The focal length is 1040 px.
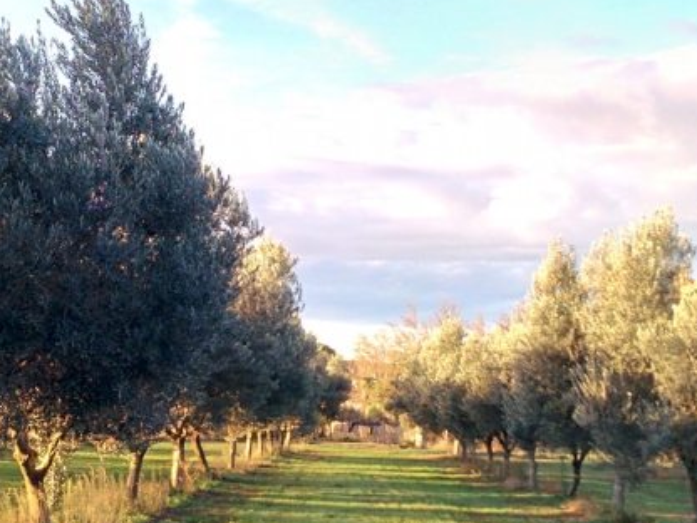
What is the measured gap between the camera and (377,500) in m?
39.5

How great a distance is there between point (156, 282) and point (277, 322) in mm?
25842

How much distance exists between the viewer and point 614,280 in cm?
3453

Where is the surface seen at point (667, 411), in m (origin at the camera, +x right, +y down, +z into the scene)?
(8.07, 3.87, 28.22)

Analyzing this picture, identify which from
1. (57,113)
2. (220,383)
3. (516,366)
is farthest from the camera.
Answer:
(516,366)

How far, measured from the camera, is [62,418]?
44.4ft

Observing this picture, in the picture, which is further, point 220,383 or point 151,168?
point 220,383

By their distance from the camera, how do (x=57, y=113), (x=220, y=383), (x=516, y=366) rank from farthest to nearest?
(x=516, y=366)
(x=220, y=383)
(x=57, y=113)

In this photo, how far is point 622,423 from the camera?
103ft

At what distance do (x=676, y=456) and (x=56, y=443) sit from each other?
689 inches

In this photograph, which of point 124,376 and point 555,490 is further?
point 555,490

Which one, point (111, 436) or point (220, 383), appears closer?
point (111, 436)

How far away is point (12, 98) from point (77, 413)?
415cm

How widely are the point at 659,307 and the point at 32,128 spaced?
971 inches

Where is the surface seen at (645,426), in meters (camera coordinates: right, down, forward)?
(7.71, 4.36, 28.85)

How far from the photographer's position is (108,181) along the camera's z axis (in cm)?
1269

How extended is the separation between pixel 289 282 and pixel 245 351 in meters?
13.9

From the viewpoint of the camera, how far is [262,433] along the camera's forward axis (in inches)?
2538

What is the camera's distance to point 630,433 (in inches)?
1241

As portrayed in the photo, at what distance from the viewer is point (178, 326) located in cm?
1322

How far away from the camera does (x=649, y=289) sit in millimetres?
33303

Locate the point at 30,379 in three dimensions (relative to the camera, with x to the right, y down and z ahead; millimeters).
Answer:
(-3994, 1491, 12725)

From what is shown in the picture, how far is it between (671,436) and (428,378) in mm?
49926
